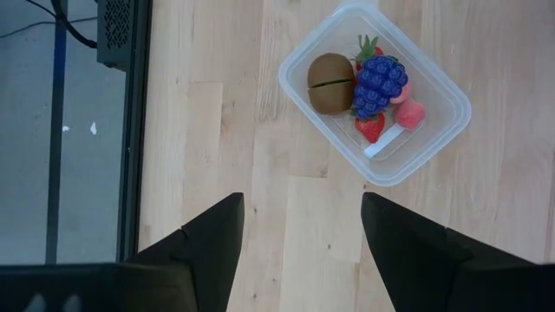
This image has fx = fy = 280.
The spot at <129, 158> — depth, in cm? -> 37.5 centimetres
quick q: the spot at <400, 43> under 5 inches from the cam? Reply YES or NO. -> NO
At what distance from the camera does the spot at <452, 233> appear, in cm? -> 7.1 centimetres
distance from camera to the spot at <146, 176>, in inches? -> 15.3 inches
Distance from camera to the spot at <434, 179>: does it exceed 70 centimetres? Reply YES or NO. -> NO
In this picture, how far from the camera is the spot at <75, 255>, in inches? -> 55.6 inches
